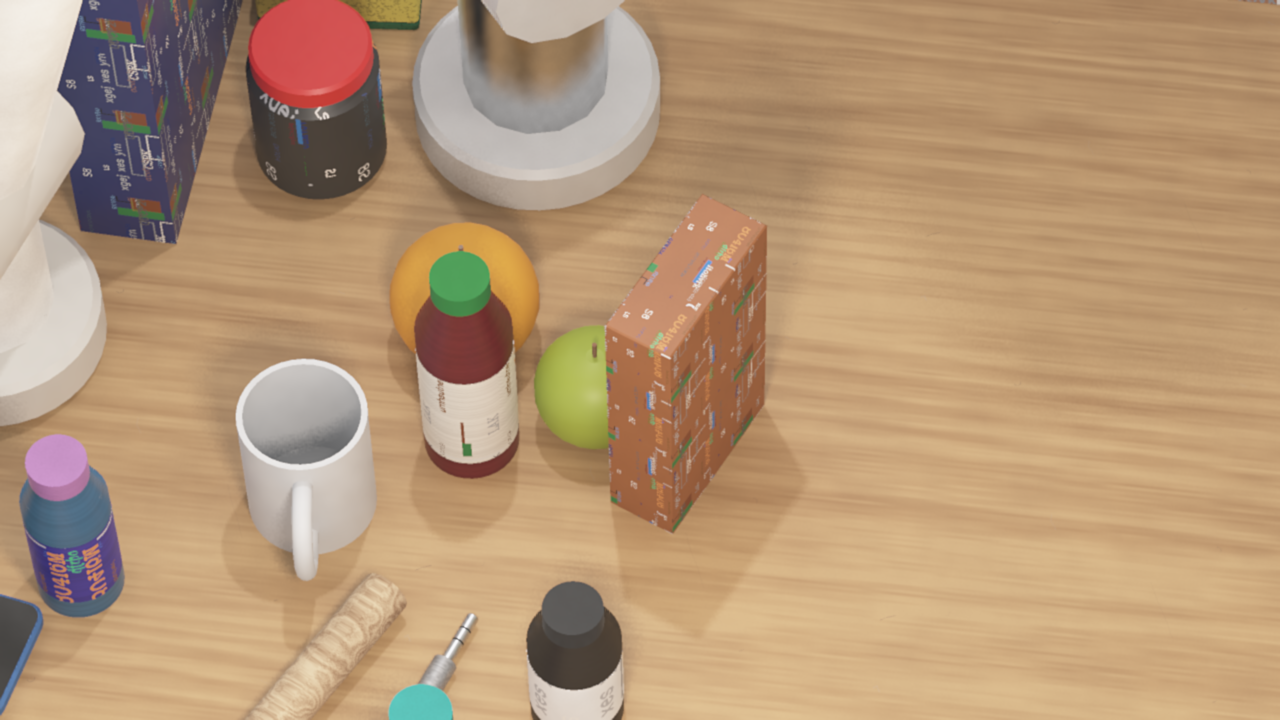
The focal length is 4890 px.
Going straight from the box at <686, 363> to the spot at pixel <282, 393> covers 0.2 m.
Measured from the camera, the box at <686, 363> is 2.4 m away.
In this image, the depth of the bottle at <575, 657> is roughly 2.3 m.
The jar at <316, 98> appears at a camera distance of 2.5 m.
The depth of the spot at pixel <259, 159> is 2.6 m.
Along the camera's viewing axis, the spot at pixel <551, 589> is 2.4 m out.
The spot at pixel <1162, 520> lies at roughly 2.5 m from the camera.
